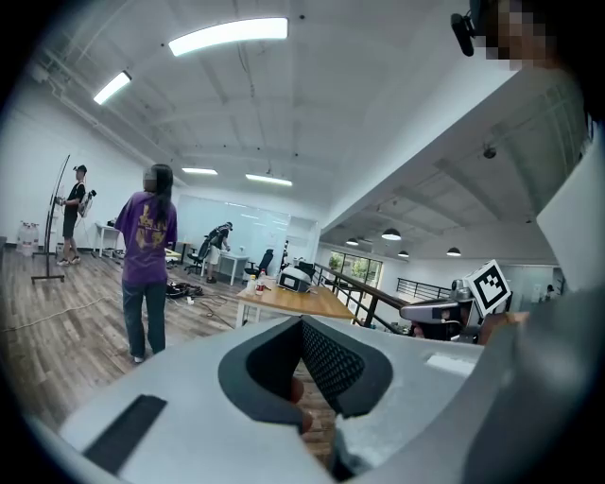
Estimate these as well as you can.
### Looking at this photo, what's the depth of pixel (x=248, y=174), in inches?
133.1 in

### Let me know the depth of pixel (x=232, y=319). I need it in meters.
1.870 m

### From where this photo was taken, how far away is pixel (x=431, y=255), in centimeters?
528.5 cm

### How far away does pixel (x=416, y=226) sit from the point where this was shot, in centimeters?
487.1 cm

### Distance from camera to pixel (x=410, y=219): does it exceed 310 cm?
yes

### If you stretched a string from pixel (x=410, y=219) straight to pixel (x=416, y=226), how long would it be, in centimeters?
42.6 cm

